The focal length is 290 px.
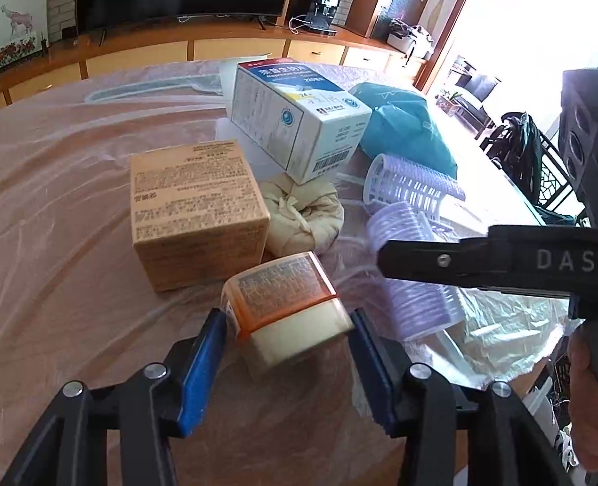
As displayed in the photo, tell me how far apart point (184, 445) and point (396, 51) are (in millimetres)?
2476

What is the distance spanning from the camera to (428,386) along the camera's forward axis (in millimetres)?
65

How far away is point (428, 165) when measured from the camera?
0.194 metres

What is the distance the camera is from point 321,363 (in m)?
0.133

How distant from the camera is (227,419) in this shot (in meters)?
0.106

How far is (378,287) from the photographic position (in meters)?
0.167

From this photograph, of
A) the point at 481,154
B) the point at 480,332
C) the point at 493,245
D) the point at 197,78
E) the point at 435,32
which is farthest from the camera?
the point at 435,32

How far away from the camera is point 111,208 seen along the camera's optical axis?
148mm

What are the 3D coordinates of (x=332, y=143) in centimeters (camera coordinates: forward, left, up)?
(14.7, -1.8, 5.3)

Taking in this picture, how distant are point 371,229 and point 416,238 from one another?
28 millimetres

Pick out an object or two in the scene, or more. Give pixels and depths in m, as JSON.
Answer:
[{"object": "orange-banded tub", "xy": [286, 308], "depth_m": 0.093}]

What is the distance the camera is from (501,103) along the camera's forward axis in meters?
2.105

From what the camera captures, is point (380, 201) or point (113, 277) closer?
point (113, 277)

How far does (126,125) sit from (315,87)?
0.157 m

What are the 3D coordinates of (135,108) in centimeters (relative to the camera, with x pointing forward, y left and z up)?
(20.8, 14.5, 12.1)

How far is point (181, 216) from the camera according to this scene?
103mm

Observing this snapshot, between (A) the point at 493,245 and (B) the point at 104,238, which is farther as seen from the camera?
(B) the point at 104,238

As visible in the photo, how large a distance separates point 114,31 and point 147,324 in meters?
1.771
